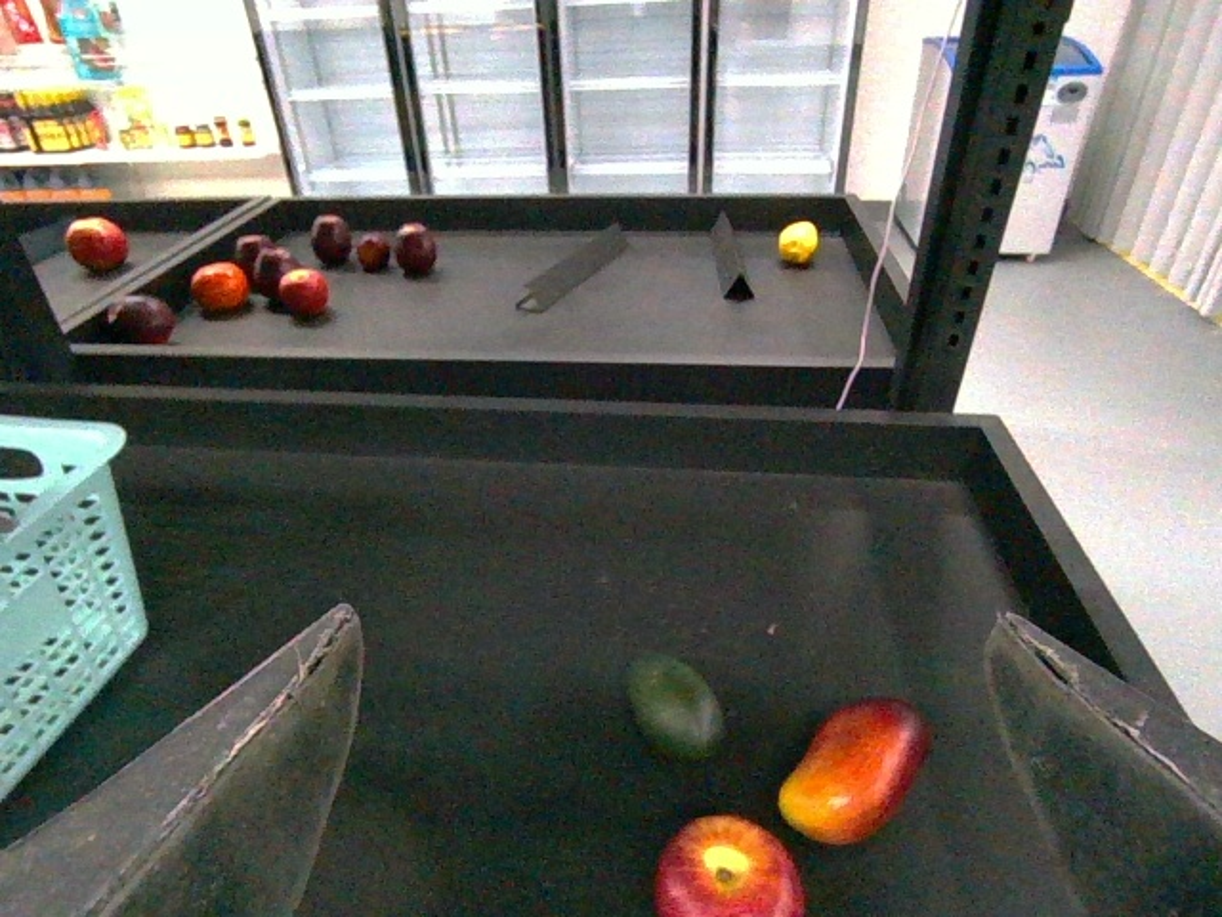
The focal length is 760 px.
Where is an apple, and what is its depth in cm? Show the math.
Location: (722, 868)
Opposite edges: (659, 866), (795, 866)
Span in pixels = 795 − 659 = 136 px
True span ≈ 7.4 cm
Distance = focal length × true span / span in pixels = 760 × 7.4 / 136 = 41.4 cm
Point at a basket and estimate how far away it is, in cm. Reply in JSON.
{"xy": [73, 621], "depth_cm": 53.1}
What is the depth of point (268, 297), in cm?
128.1
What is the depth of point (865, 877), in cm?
45.9
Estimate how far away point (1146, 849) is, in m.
0.07
